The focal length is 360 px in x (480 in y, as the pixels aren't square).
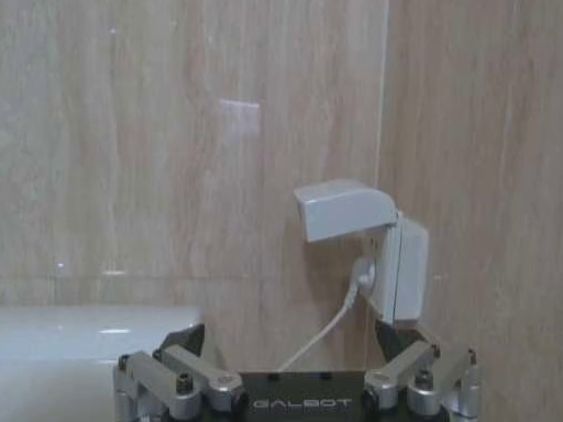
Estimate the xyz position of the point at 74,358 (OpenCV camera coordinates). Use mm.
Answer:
(-204, 109, 341)

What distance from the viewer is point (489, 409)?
0.27 m

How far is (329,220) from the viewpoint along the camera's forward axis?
14.13 inches

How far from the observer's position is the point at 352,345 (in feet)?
1.63

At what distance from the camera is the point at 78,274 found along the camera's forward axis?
445 mm

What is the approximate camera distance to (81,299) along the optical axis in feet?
1.47

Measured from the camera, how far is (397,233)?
36.1 centimetres

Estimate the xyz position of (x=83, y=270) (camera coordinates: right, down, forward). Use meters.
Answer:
(-0.253, 0.057, 0.445)

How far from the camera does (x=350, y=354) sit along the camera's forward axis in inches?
19.62

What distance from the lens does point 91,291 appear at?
0.45 meters

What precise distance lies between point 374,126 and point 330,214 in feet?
0.54

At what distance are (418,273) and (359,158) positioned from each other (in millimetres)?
159

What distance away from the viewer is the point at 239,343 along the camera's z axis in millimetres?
481

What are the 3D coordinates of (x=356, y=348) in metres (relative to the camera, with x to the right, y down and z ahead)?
(0.107, 0.147, 0.498)
